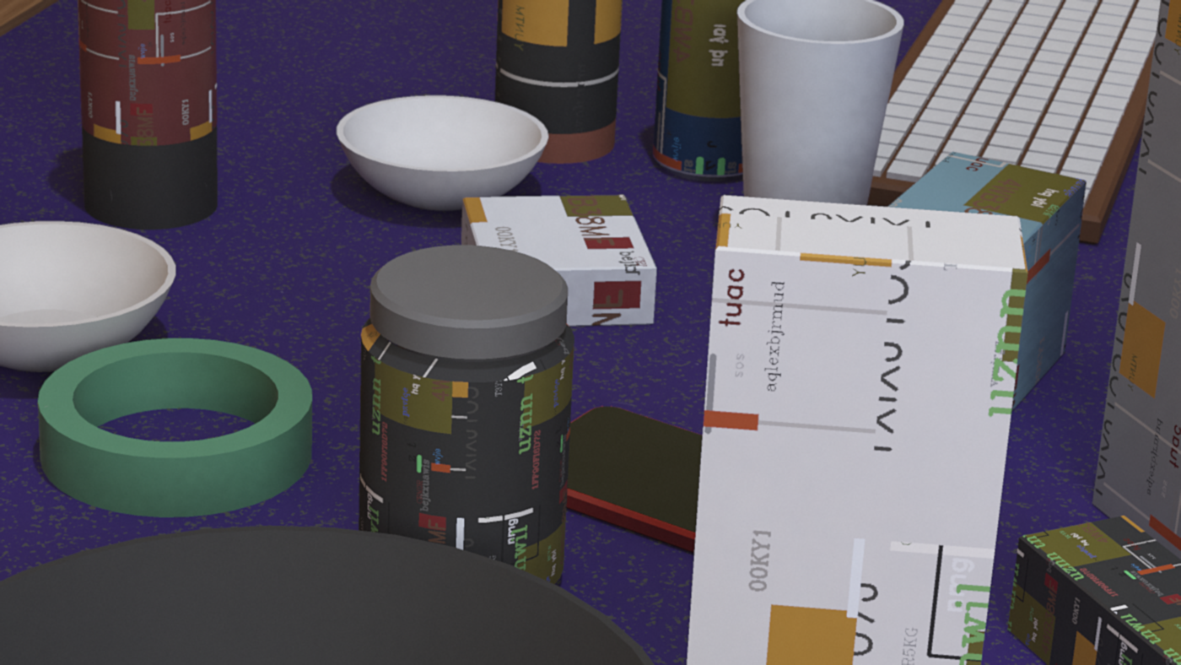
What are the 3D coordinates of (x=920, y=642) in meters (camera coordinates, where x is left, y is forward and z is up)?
(-0.098, 0.838, -0.092)

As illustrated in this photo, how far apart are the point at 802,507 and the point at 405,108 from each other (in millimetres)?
561

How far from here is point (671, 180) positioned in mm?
1343

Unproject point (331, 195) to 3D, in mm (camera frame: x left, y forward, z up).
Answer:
(119, 1307, 63)

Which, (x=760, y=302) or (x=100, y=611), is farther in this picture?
(x=100, y=611)

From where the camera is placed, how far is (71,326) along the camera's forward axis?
42.88 inches

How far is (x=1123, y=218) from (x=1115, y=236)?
0.080 ft

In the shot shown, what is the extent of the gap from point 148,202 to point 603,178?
0.220 m

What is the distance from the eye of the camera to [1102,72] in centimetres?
147.0

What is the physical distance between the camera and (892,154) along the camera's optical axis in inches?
52.96

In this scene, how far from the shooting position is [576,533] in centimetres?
102.4

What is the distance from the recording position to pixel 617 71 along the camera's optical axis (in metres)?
1.360

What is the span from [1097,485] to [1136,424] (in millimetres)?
39

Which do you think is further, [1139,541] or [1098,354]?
[1098,354]

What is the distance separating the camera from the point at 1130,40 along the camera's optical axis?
1.514 metres

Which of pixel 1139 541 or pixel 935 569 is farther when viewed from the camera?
pixel 1139 541

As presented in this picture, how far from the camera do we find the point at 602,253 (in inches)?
46.89

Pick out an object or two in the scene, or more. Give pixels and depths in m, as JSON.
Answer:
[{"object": "cup", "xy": [814, 96], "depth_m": 1.215}]
